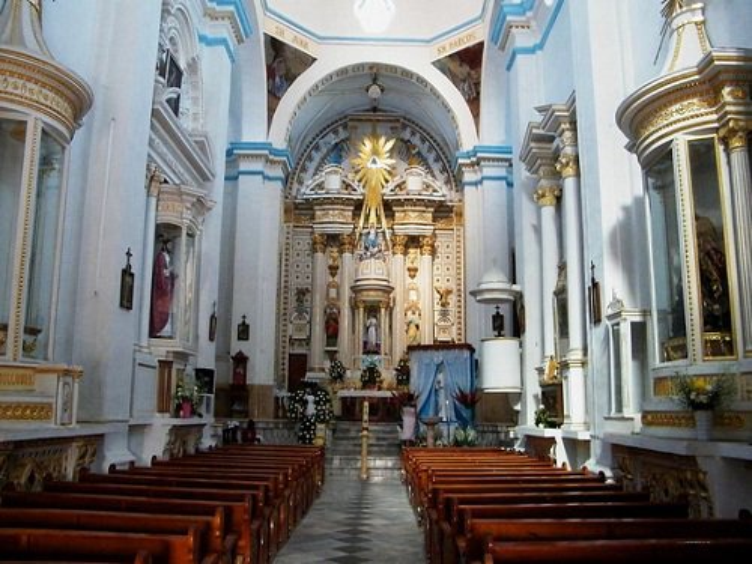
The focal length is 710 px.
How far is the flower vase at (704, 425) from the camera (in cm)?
468.8
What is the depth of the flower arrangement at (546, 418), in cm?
917.2
